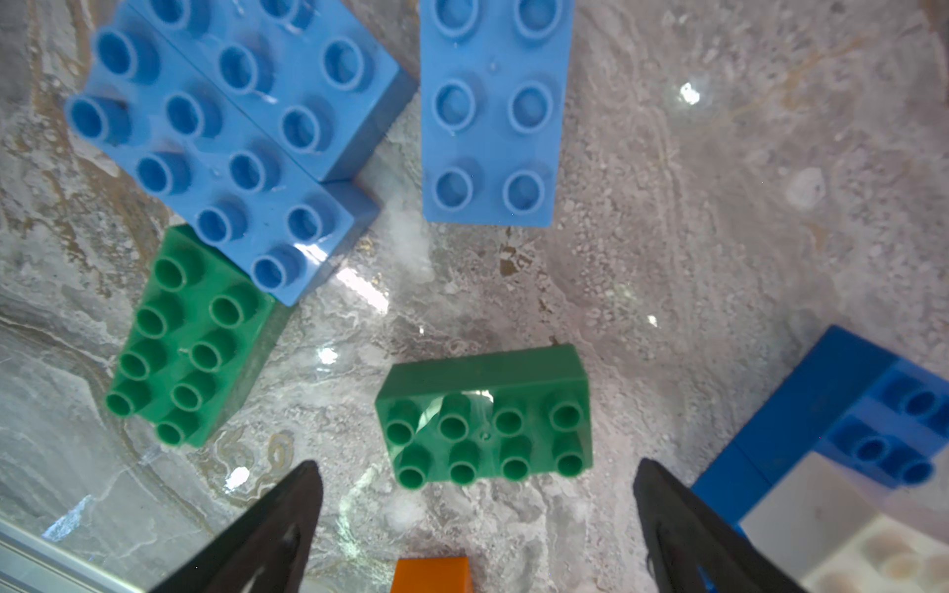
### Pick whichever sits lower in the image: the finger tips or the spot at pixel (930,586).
In the image, the spot at pixel (930,586) appears lower than the finger tips.

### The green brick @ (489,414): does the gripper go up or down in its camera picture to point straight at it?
It's up.

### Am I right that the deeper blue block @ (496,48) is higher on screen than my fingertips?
Yes.

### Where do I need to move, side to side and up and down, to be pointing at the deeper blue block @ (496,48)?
Move the gripper 0 centimetres right and 10 centimetres up.

